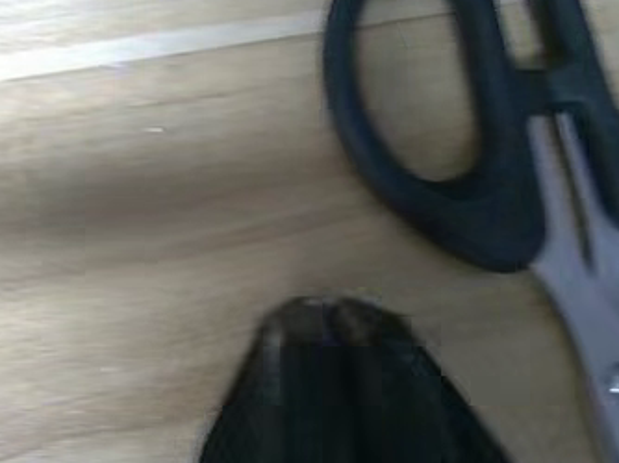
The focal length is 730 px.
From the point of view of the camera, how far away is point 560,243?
0.12m

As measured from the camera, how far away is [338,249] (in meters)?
0.11

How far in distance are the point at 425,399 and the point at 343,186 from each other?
0.147 feet

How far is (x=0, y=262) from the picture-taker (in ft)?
0.34

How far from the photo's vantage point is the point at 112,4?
0.366 feet

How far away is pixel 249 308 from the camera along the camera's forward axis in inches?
4.22

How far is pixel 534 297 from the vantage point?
4.58 inches

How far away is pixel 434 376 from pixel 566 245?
4.3 cm

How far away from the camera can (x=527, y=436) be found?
0.11 metres

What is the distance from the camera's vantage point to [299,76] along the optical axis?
0.12 m

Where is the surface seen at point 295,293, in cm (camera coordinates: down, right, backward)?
(1.0, -0.2, -10.9)

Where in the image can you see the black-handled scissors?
(542, 167)

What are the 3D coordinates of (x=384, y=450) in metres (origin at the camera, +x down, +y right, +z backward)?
(0.021, 0.007, -0.069)

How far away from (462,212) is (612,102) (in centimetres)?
3.1
